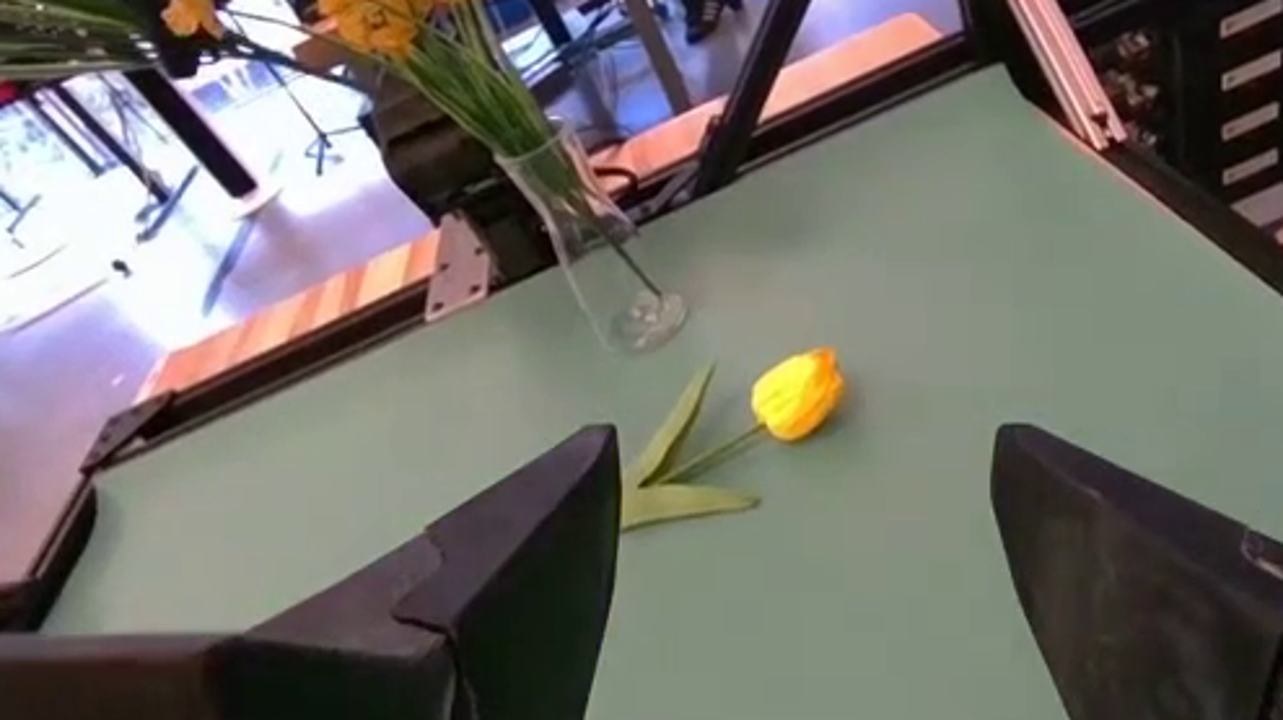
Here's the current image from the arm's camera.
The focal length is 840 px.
estimated width of the yellow tulip located at <799, 389>: 44 mm.
more remote of the green stem located at <695, 467> and the vase: The vase.
the yellow tulip located at <799, 389>–the green stem located at <695, 467> distance: 68 mm.
